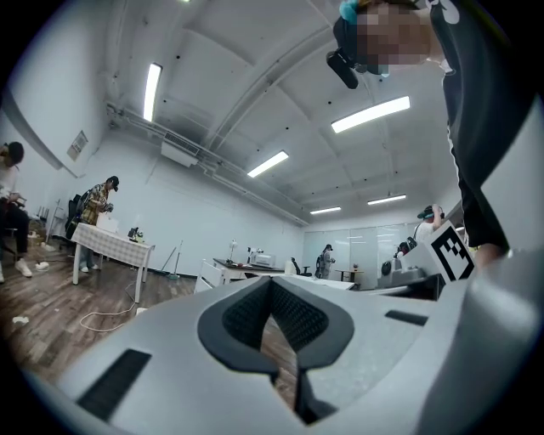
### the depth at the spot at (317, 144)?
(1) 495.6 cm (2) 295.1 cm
2

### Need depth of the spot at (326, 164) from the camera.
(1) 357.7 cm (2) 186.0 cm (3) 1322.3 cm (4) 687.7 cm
1

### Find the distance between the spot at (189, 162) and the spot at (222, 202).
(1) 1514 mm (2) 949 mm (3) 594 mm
1

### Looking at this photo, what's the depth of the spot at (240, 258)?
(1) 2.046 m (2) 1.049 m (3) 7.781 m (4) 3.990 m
4

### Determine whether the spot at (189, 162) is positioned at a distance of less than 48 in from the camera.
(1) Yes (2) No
2

